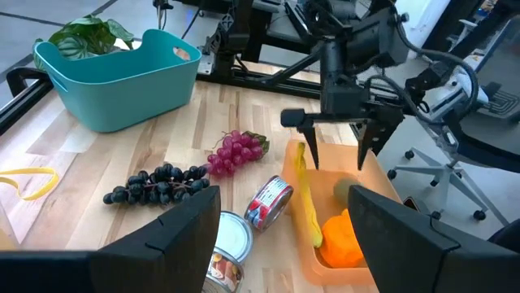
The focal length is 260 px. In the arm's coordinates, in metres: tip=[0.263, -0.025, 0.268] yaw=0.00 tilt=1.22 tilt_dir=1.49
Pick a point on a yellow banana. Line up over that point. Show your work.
Yellow banana: at (314, 231)
Where the gripper would land: below the image
Offset right in the image ≈ 0.121 m
Offset up in the image ≈ 0.144 m
Image right, in the arm's axes = (cos(yaw), sin(yaw)) = (cos(0.00), sin(0.00)) = (1.000, 0.000)
Image up, in the arm's axes = (-sin(yaw), cos(yaw)) = (0.000, 1.000)
Move = offset right · image right + offset up · image up = 0.121 · (1.000, 0.000) + 0.144 · (0.000, 1.000) = (0.121, 0.144) m
New position = tip + move = (0.263, -0.025) + (0.121, 0.144) = (0.384, 0.119) m
Length of the move = √(0.121² + 0.144²) = 0.188 m
Lined up before the move (within 0.02 m)? 0.188 ≥ 0.02, so no
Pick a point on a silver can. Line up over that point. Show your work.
Silver can: at (268, 203)
Where the gripper would land: below the image
Offset right in the image ≈ 0.045 m
Offset up in the image ≈ 0.164 m
Image right, in the arm's axes = (cos(yaw), sin(yaw)) = (cos(0.00), sin(0.00)) = (1.000, 0.000)
Image up, in the arm's axes = (-sin(yaw), cos(yaw)) = (0.000, 1.000)
Move = offset right · image right + offset up · image up = 0.045 · (1.000, 0.000) + 0.164 · (0.000, 1.000) = (0.045, 0.164) m
New position = tip + move = (0.263, -0.025) + (0.045, 0.164) = (0.308, 0.139) m
Length of the move = √(0.045² + 0.164²) = 0.170 m
Lined up before the move (within 0.02 m)? 0.170 ≥ 0.02, so no
